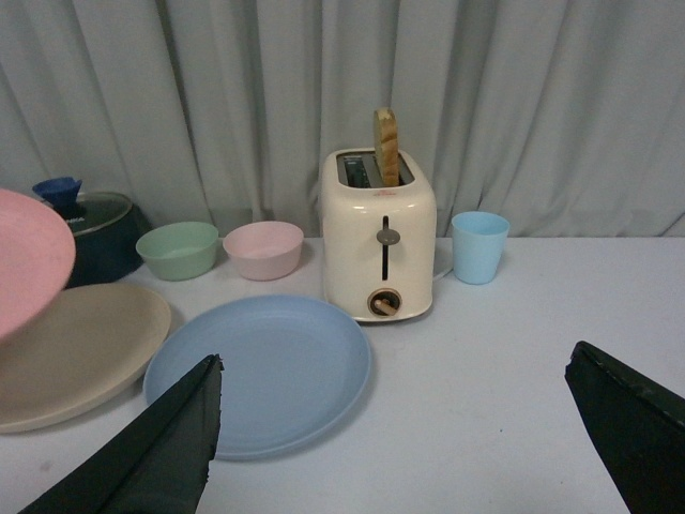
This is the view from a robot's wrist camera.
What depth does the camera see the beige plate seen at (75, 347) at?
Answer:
49 cm
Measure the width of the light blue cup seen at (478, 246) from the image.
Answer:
7 cm
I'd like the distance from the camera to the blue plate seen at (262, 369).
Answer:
45 cm
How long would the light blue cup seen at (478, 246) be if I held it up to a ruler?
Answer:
10 cm
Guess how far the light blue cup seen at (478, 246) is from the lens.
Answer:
56 cm
